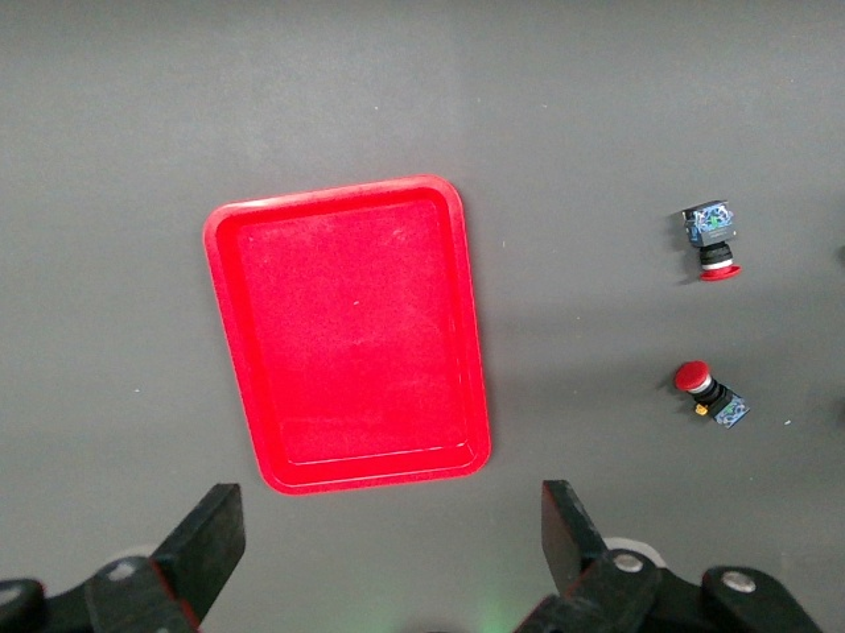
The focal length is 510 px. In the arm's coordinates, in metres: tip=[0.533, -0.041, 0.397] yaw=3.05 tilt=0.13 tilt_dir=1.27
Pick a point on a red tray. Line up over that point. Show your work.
Red tray: pixel (345, 284)
Spot straight below the gripper: (426, 300)
Error right in the picture ~ -0.088 m
Error up in the picture ~ 0.020 m
Picture right, in the arm's axes = (cos(yaw), sin(yaw)) = (cos(3.05), sin(3.05)) = (-0.996, 0.091)
Picture up, in the arm's axes = (-sin(yaw), cos(yaw)) = (-0.091, -0.996)
Move = error right * picture right + error up * picture up = -0.088 * (-0.996, 0.091) + 0.020 * (-0.091, -0.996) = (0.086, -0.028) m
Goal = tip + move = (0.533, -0.041) + (0.086, -0.028) = (0.619, -0.069) m
Length of the move = sqrt(0.086**2 + (-0.028)**2) = 0.090 m
Lined up before moving (within 0.02 m)? 0.090 >= 0.02, so no
